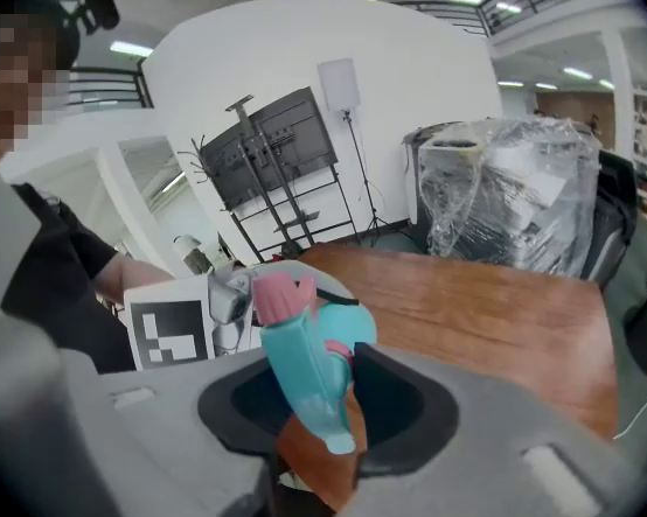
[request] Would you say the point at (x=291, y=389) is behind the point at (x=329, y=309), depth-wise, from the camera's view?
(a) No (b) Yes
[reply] a
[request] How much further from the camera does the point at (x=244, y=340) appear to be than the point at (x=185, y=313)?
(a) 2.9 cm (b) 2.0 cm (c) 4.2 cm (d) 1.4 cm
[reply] c
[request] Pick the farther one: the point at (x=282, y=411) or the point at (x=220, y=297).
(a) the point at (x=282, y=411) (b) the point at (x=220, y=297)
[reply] b
